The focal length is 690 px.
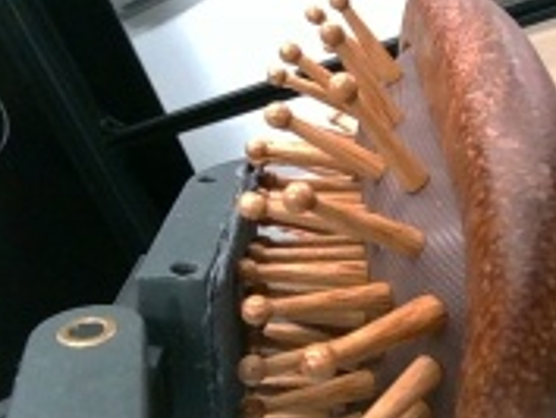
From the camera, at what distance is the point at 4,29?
4.491 ft

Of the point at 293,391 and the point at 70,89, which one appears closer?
the point at 293,391

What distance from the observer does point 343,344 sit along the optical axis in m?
0.084

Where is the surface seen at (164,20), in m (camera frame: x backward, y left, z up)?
(-1.560, 0.254, 0.431)

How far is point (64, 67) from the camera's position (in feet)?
4.587

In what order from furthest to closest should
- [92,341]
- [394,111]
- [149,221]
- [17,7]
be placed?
[149,221] > [17,7] > [394,111] > [92,341]

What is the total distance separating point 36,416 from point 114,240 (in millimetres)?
1553

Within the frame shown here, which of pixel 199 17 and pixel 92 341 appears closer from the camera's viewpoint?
pixel 92 341

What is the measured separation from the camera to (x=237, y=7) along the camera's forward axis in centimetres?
145.4

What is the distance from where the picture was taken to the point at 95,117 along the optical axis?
1.440 m

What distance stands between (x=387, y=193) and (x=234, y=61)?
1.466m

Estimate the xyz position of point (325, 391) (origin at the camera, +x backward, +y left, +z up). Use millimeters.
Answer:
(-89, -6, -23)

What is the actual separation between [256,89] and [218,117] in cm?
11.1

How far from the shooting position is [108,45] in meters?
1.375

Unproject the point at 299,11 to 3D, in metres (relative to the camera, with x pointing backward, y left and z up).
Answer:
(-1.383, -0.048, 0.407)

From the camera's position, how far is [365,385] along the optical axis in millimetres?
89

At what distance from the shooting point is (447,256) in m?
0.083

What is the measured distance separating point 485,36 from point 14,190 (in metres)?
1.462

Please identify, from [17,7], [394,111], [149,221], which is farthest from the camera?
[149,221]

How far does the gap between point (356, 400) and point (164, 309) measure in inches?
1.10

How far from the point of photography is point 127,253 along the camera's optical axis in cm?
156.4

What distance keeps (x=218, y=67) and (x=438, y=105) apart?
1.508 metres

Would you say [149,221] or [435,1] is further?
[149,221]
